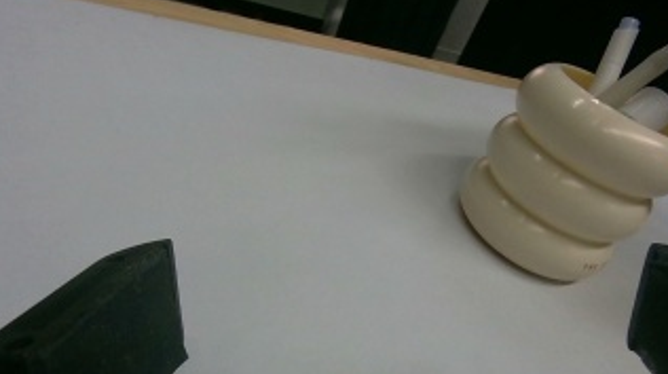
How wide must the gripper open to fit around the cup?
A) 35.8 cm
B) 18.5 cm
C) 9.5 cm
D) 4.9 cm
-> C) 9.5 cm
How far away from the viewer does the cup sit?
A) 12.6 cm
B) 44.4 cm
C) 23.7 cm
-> C) 23.7 cm
